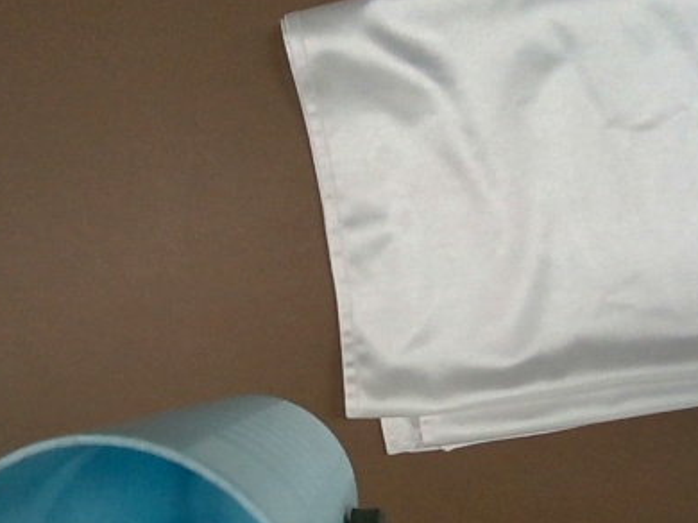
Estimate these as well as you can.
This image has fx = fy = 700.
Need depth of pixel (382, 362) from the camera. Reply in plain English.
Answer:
Around 0.538 meters.
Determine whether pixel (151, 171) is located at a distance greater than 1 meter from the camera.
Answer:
Nope
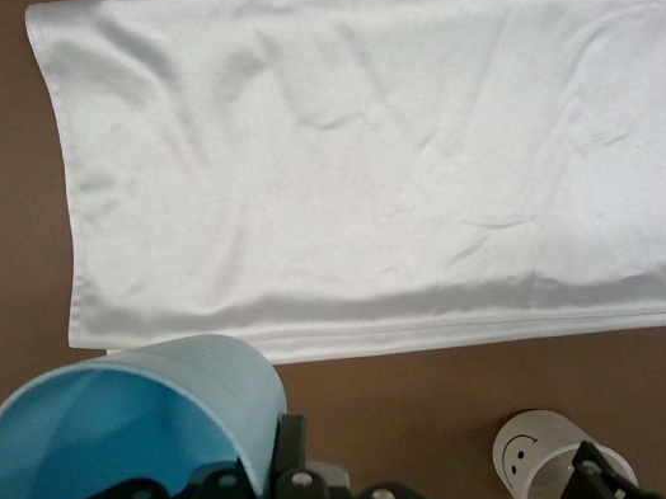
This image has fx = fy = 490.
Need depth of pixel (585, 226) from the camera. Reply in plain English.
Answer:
Around 0.466 meters.
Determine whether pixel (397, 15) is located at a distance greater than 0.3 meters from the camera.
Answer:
Yep
